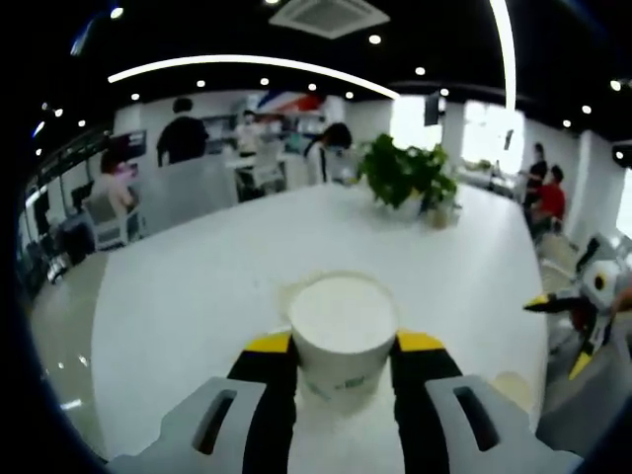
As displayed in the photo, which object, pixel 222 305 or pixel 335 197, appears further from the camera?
pixel 335 197

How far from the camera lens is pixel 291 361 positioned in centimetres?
8.8

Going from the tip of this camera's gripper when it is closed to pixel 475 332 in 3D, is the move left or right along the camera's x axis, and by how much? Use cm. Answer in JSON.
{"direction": "right", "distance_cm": 26.2}

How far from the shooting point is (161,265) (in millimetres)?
459

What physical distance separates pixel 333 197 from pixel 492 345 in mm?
881

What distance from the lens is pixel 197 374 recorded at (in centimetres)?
22.1

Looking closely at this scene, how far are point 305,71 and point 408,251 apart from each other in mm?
5855

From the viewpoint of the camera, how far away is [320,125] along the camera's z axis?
204.12 inches

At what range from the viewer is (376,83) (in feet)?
13.674

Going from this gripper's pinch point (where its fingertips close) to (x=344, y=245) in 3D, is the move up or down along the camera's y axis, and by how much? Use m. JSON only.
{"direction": "up", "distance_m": 0.044}

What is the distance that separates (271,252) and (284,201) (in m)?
0.453

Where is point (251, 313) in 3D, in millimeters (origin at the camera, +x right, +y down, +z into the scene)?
(-161, 131, 354)

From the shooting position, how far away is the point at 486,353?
263mm

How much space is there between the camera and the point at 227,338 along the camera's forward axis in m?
0.297

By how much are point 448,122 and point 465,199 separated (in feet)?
14.514

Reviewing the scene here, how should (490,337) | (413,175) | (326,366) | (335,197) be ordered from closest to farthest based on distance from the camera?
(326,366)
(490,337)
(413,175)
(335,197)

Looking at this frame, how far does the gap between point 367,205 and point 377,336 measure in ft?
2.836

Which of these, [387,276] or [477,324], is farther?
[387,276]

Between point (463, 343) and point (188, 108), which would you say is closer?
point (463, 343)

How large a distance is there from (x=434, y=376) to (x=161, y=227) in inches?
39.05

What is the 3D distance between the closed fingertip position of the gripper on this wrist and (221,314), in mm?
322

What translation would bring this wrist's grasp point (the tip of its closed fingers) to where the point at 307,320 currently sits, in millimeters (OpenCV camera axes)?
(-11, -16, -36)

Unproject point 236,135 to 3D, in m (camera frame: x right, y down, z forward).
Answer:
(-2.280, -2.417, 3.904)

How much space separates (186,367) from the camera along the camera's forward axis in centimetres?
22.6

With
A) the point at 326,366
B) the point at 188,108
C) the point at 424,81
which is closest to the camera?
the point at 326,366

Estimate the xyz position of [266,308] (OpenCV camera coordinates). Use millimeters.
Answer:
(-136, 124, 370)

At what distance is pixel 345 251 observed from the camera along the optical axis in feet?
1.848
